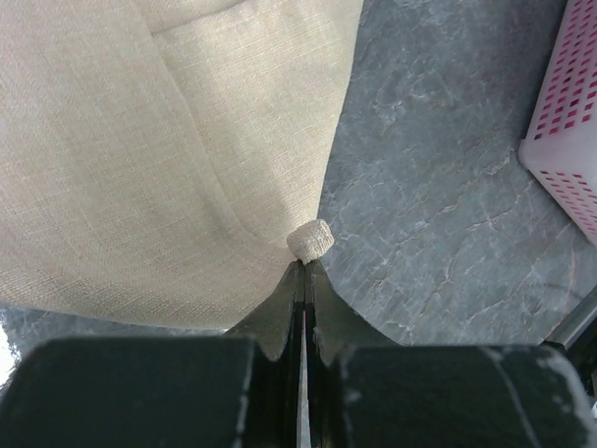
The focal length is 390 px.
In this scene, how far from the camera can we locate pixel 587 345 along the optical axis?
1.294 feet

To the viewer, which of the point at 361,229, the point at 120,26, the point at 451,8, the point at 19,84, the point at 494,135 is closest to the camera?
the point at 19,84

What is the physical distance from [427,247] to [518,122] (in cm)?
16.5

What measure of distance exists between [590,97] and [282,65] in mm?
243

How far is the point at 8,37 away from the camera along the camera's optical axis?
5.95 inches

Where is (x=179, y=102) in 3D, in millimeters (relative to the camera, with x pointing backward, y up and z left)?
(-181, 57, 56)

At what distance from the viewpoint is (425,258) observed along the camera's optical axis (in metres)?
0.276

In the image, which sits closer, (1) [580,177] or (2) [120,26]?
(2) [120,26]

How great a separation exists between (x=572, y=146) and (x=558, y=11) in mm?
190

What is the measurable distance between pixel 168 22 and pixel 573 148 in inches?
11.61

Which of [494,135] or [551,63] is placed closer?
[494,135]

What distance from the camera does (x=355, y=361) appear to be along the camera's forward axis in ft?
0.108

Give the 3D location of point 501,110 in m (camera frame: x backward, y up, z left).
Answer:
(-0.326, 0.099, -0.176)

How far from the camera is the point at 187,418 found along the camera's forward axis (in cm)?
3.0

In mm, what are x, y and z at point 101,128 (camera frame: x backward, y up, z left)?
(-162, 40, 82)

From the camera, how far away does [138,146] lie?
0.168 m

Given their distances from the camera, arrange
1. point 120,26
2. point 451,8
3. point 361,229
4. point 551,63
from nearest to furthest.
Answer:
point 120,26 < point 361,229 < point 451,8 < point 551,63

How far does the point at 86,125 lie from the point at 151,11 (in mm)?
64

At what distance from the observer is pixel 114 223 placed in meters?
0.159

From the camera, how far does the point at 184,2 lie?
18.6cm

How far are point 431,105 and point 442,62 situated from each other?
0.038m

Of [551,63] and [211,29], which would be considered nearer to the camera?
[211,29]

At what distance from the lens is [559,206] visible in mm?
378
